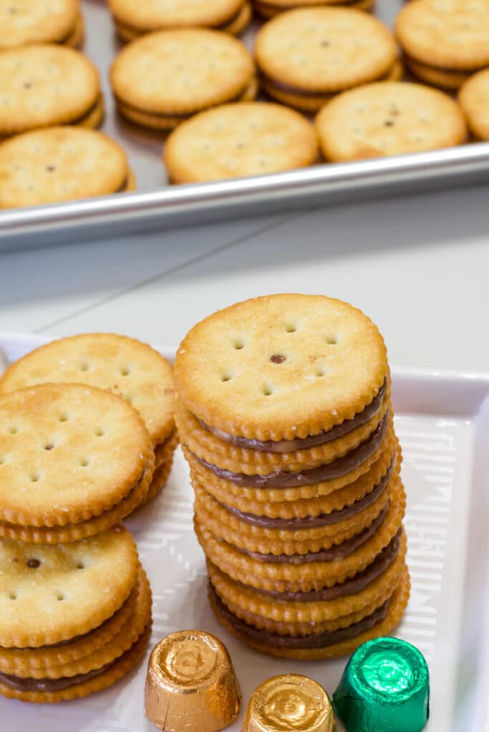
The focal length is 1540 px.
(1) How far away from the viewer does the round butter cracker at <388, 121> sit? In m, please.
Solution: 0.525 meters
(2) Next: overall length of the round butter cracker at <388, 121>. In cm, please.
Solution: 4.9 centimeters
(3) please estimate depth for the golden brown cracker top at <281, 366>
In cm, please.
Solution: 32.9 centimeters
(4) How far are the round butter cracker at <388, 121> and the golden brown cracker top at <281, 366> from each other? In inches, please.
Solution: 8.5 inches
